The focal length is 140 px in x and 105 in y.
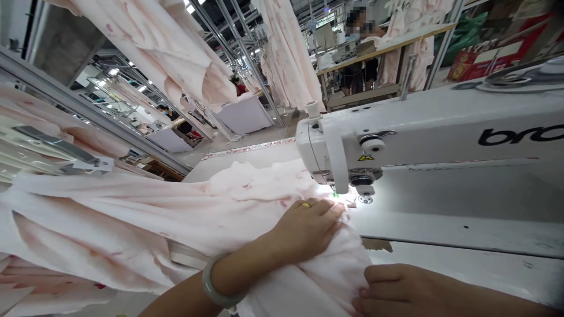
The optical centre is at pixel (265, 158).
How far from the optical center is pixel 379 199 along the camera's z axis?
0.252 metres

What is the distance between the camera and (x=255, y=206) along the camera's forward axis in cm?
32.7

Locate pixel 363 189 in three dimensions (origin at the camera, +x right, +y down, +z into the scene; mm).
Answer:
(114, 48, 160)

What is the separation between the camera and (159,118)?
9.202ft

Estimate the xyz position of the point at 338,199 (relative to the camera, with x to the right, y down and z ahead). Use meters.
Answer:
(0.146, 0.110, 0.272)

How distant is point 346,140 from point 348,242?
0.209 metres

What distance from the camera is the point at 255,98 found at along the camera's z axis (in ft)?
6.937

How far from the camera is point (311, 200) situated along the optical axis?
247 millimetres

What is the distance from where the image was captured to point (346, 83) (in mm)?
2092

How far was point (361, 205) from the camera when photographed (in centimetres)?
25.7

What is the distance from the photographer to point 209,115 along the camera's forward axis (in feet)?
8.204

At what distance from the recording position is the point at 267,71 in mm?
2203

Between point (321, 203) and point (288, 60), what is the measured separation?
1.260 metres

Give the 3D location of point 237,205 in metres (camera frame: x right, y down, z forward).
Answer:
(-0.066, 0.152, 0.327)
